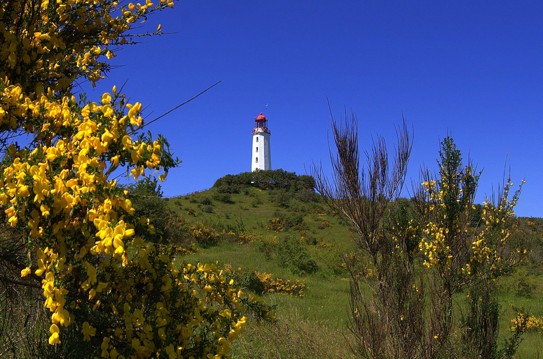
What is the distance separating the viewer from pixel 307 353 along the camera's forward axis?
7.30m

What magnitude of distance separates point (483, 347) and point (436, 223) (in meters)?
1.69

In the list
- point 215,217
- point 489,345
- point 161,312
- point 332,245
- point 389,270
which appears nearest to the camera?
point 161,312

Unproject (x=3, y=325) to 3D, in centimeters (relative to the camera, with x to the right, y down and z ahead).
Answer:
(-228, 124, 387)

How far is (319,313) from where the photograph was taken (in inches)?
503

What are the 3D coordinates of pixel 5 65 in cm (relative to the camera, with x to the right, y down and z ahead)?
(-175, -75, 288)

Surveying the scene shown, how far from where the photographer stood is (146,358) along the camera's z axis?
2.60 m

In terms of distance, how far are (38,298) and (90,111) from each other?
6.58 ft

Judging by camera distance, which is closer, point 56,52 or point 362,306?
point 56,52

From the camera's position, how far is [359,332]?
500cm

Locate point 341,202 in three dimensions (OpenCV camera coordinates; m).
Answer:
(0.82, 0.26, 5.11)

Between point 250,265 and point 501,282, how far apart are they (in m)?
11.6

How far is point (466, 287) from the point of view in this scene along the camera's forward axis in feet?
18.8

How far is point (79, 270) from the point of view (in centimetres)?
225

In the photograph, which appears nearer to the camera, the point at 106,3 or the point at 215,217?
the point at 106,3

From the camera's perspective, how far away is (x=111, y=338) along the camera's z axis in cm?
262

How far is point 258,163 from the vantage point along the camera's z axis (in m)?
69.6

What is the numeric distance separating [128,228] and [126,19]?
235 centimetres

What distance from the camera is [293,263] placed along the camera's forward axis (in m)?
21.3

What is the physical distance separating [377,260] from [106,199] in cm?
367

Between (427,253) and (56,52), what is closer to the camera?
(56,52)

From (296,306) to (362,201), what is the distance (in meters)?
9.04

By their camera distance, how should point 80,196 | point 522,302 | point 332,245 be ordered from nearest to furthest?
point 80,196, point 522,302, point 332,245
